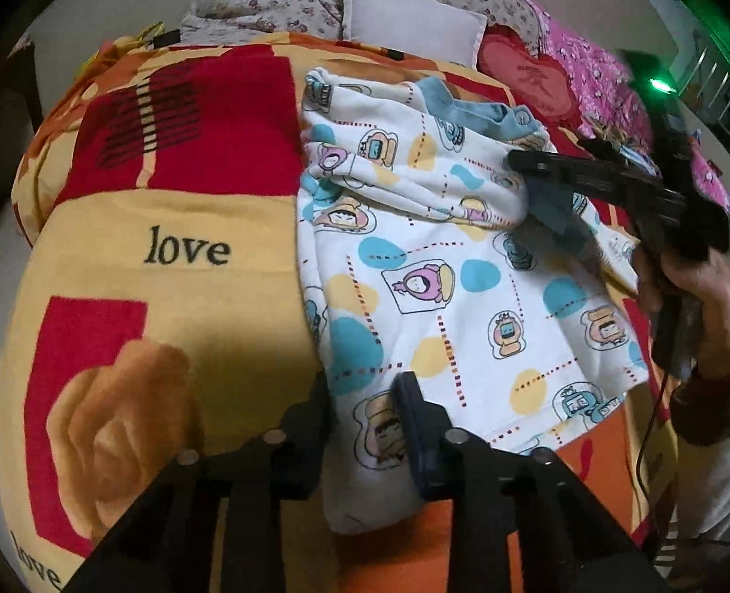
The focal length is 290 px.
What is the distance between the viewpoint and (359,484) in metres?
0.092

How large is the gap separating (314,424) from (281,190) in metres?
0.147

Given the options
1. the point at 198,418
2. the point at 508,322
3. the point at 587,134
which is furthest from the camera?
the point at 587,134

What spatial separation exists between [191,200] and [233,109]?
8.8 cm

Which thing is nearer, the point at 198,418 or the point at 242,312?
the point at 198,418

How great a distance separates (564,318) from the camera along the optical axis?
168 millimetres

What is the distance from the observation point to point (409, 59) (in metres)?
0.340

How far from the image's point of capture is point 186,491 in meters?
0.050

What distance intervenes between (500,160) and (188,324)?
23.3 centimetres

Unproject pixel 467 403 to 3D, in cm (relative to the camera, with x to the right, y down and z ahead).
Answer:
(5.0, 5.2, 13.0)

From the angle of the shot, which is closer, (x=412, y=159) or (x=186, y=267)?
(x=186, y=267)

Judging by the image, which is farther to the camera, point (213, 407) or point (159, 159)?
point (159, 159)

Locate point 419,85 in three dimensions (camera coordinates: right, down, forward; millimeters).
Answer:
(40, -156, 171)

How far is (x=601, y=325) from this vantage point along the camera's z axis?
6.08 inches

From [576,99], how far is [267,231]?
1101mm

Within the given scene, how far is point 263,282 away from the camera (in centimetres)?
14.4

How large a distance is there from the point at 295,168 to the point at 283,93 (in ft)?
0.223

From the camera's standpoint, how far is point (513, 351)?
0.151 meters

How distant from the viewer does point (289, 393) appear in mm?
122

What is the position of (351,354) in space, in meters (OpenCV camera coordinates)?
(-0.005, 0.023, 0.116)

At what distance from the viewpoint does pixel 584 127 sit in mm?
649

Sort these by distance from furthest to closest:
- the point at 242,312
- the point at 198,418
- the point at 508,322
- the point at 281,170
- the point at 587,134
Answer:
the point at 587,134, the point at 281,170, the point at 508,322, the point at 242,312, the point at 198,418

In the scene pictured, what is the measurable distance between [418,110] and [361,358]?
0.180 meters
